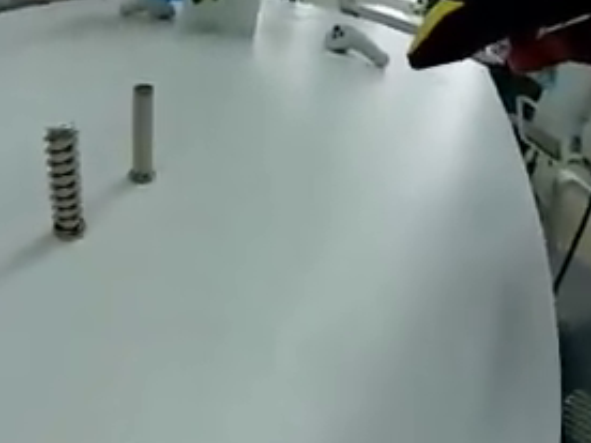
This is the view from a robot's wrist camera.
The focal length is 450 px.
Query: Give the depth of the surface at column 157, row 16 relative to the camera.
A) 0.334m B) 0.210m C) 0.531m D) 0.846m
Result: D
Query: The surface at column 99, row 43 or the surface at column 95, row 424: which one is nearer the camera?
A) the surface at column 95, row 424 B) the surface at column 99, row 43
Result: A
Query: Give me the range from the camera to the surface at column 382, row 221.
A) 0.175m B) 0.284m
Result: B
